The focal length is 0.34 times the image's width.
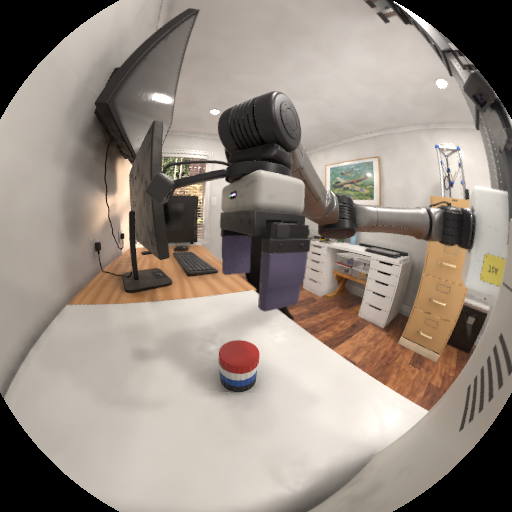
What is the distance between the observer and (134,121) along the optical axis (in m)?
0.405

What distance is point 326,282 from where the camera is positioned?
88.21 inches

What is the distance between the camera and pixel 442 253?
798 millimetres

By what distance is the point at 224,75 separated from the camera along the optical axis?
101.4 centimetres

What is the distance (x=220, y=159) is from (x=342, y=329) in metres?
2.975

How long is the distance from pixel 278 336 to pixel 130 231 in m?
0.557

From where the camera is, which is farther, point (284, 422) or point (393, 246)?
point (393, 246)

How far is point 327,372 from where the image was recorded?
0.738 ft

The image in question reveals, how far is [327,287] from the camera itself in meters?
2.277

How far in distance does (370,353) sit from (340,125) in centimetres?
272.0

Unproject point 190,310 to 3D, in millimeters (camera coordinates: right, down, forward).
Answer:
(-166, 138, 408)

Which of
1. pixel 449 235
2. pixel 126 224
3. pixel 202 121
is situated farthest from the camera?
pixel 202 121

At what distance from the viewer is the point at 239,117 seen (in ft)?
0.439

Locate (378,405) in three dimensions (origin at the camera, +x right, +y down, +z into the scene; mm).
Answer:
(173, 211, 137)

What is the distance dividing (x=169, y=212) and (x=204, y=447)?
149.4 centimetres

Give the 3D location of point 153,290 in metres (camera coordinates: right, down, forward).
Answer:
(-0.333, 0.112, 0.494)

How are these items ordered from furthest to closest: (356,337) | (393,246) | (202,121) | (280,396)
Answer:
1. (202,121)
2. (393,246)
3. (356,337)
4. (280,396)

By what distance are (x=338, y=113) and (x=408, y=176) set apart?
1.166 meters

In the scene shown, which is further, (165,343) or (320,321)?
(320,321)

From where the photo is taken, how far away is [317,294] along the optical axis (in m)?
2.277

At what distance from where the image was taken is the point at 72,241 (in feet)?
1.192

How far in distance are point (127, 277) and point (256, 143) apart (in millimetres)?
655

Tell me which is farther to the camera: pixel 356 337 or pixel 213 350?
pixel 356 337
